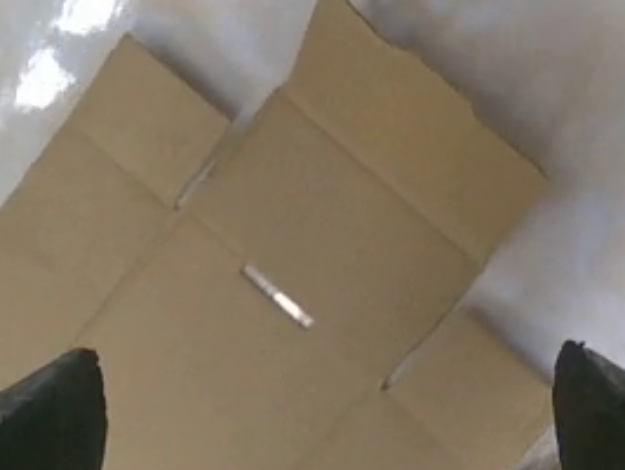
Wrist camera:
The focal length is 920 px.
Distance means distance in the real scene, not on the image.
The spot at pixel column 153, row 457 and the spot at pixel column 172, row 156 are 0.104m apart.
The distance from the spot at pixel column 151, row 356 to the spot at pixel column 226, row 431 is 0.037m.
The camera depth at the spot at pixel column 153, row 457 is 0.321m.
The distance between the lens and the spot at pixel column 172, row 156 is 0.308m.
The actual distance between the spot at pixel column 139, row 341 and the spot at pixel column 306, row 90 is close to 0.103m.
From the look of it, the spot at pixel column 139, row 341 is 0.320m from the camera.
